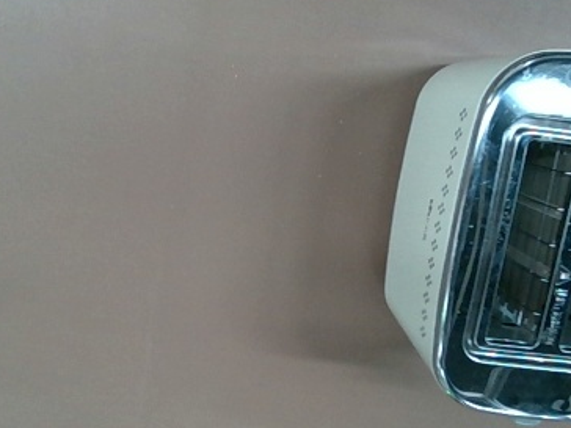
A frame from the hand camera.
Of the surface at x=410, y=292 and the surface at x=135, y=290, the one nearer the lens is the surface at x=410, y=292.
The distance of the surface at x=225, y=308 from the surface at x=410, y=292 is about 0.187m.
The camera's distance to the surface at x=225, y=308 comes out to 0.589m.
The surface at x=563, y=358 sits 0.427m from the camera.
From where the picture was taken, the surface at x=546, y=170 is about 0.440m away.
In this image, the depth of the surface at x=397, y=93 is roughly 0.562m.
